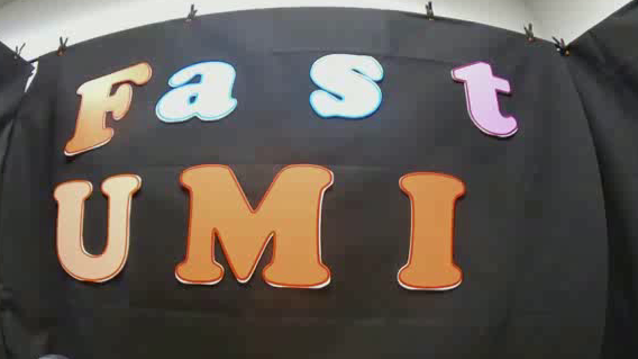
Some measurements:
The spot at pixel [431, 204] is at a depth of 88.6 cm.
From the viewpoint of this photo, the spot at pixel [465, 248] is 85.7 cm away.
In this photo, of the spot at pixel [463, 156] and the spot at pixel [562, 54], the more distant one is the spot at pixel [562, 54].
